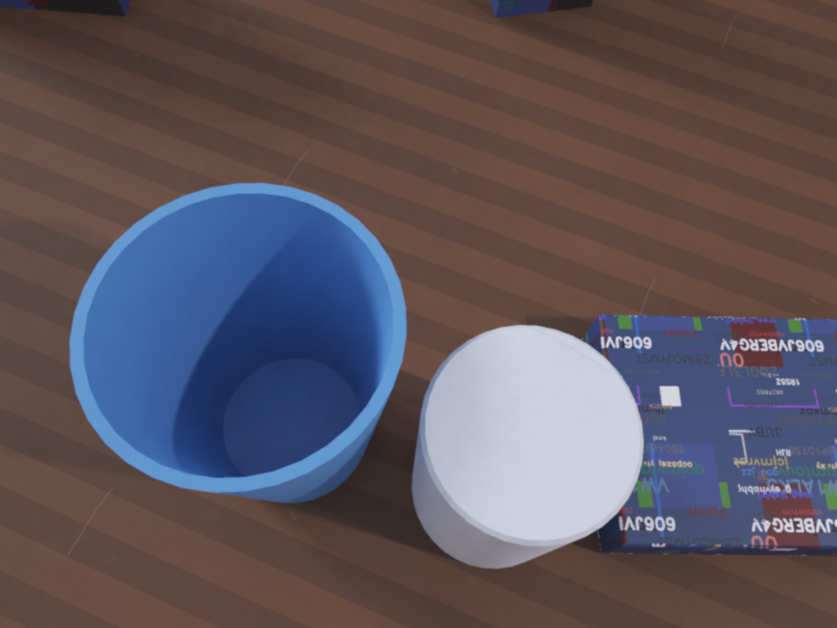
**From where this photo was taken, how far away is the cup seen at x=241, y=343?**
24 cm

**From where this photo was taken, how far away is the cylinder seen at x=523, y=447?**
17 cm

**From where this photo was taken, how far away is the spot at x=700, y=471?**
22 cm

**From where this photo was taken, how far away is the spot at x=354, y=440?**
15 cm

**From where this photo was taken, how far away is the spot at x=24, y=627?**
22 cm

